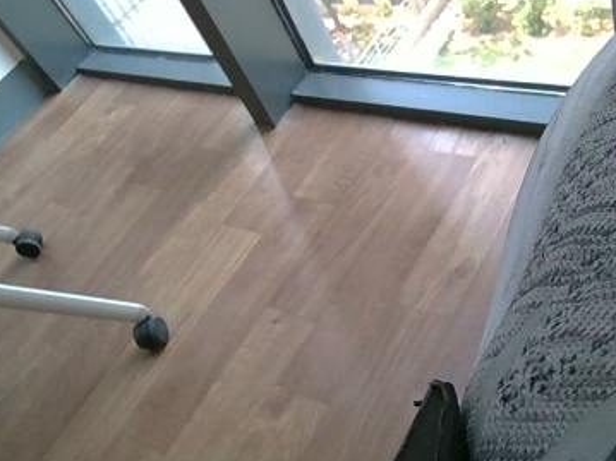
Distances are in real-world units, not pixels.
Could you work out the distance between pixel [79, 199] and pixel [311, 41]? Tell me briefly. About 63.8 cm, straight-line.
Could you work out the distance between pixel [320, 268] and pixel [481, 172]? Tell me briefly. About 32.2 cm, straight-line.
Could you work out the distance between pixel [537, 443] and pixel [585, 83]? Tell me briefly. About 8.7 cm, straight-line.
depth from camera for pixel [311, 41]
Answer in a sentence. The depth is 149.7 cm.
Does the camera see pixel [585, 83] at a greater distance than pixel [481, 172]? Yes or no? no
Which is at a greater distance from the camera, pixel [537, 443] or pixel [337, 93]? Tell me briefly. Looks like pixel [337, 93].
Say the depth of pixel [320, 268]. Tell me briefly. Depth: 116.8 cm.
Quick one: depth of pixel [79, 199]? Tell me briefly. About 164.0 cm.
